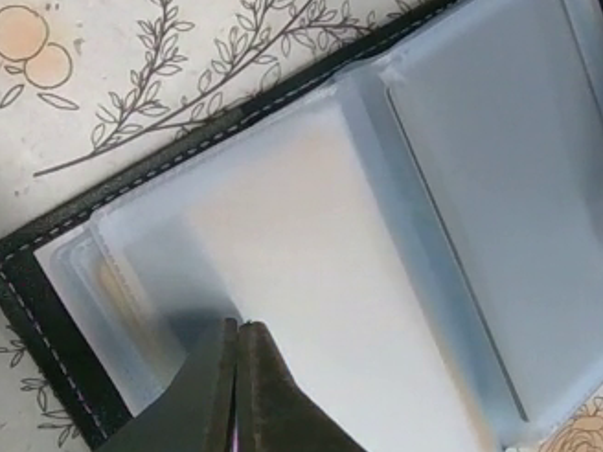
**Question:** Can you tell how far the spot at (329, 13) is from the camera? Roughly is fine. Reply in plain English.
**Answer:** The spot at (329, 13) appears at a camera distance of 166 mm.

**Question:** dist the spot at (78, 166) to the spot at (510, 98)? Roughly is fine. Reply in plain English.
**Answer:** Measured point to point, the spot at (78, 166) and the spot at (510, 98) are 98 mm apart.

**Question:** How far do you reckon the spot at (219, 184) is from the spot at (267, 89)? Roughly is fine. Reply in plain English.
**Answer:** The Euclidean distance from the spot at (219, 184) to the spot at (267, 89) measures 22 mm.

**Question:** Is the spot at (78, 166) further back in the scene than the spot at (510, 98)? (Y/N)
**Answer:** N

